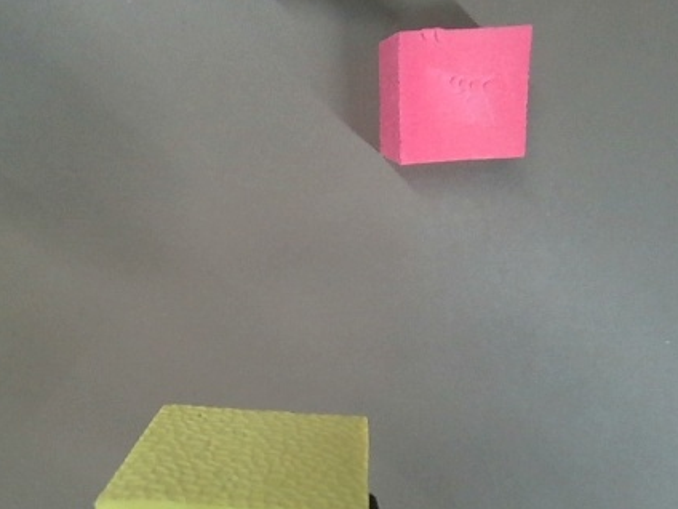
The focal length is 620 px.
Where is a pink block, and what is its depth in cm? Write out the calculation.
Location: (453, 82)
Endpoints: (455, 29), (457, 158)
Span in the image = √((457 - 455)² + (158 - 29)²) = 129 px
Physical span ≈ 5.8 cm
Distance from the camera = focal length · physical span / span in the image = 620 · 5.8 / 129 = 27.9 cm
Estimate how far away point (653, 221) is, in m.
0.369
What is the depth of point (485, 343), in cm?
39.5
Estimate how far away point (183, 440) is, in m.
0.154
